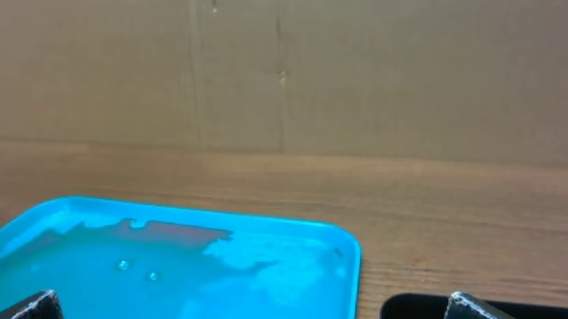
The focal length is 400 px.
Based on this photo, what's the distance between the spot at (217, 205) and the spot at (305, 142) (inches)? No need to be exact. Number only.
8
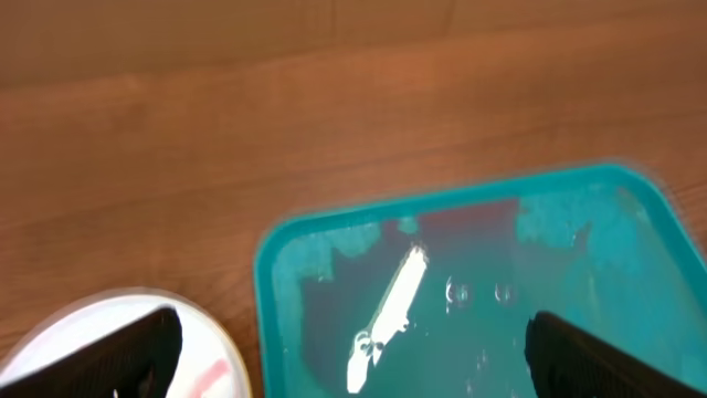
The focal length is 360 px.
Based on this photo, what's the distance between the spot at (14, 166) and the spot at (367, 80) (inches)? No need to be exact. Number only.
15
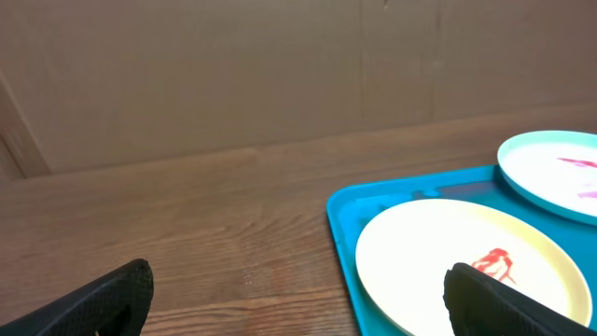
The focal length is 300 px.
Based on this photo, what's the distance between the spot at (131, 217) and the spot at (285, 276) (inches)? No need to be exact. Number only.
10
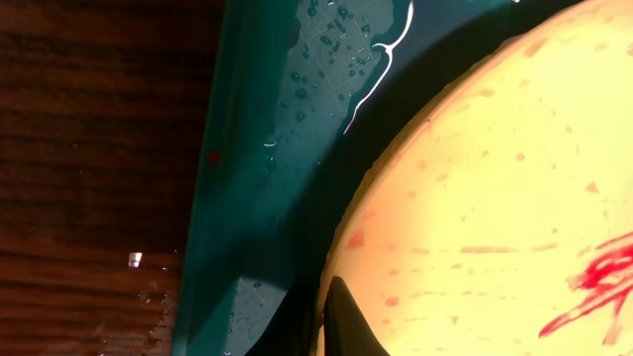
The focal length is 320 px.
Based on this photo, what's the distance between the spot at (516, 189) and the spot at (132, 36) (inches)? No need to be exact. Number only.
4
